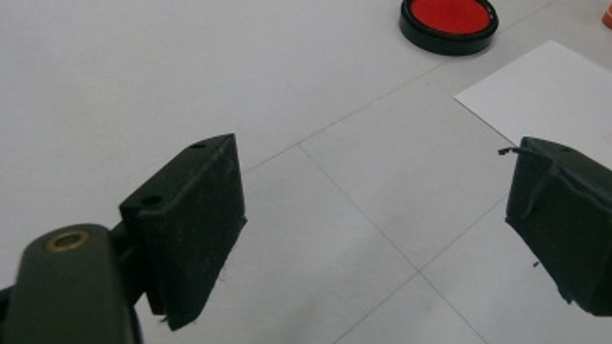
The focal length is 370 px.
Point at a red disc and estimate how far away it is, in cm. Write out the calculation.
Pixel: (445, 10)
Endpoints: (413, 13), (488, 13)
Size in pixels = 488 - 413 = 75 px
Physical size ~ 5.4 cm
Distance = focal length * physical size / size in pixels = 370 * 5.4 / 75 = 26.6 cm
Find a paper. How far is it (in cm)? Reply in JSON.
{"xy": [552, 98], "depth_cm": 23.1}
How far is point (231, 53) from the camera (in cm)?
23.7
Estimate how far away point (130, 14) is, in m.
0.25
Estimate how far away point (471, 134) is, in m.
0.21
